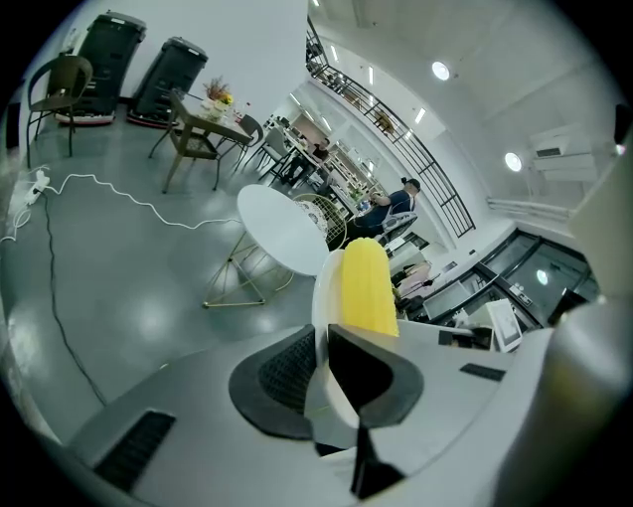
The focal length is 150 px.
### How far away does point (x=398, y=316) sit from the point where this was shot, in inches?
Roughly 143.7 in.

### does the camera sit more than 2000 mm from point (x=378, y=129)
Yes

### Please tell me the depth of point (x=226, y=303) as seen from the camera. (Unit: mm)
It's roughly 846 mm from the lens.

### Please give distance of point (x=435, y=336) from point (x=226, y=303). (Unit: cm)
Best guess: 103.2 cm.

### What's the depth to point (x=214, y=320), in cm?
The camera is 72.7 cm from point (x=214, y=320).

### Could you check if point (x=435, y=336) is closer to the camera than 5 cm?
No

